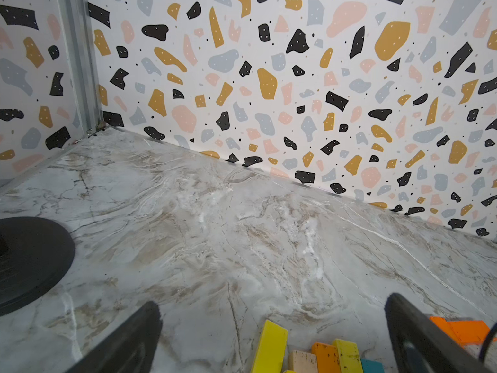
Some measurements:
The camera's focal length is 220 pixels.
Query: In the image from the wrist camera, what shift lines the gripper up on the yellow block at [271, 345] (centimeters)?
Result: right by 0.8 cm and down by 17.2 cm
Query: How far ahead of the fingertips, along the gripper's axis, is the yellow block at [271, 345] (centimeters)?
Result: 8.1 cm
